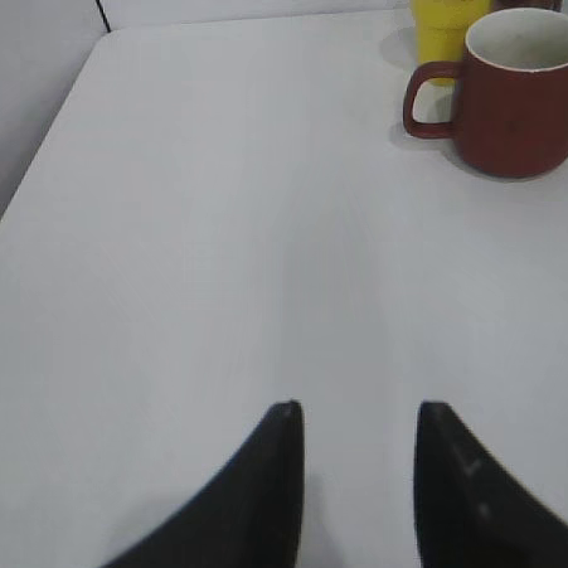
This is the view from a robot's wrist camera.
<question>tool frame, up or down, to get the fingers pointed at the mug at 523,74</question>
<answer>up</answer>
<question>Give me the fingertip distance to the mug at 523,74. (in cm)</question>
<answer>31</answer>
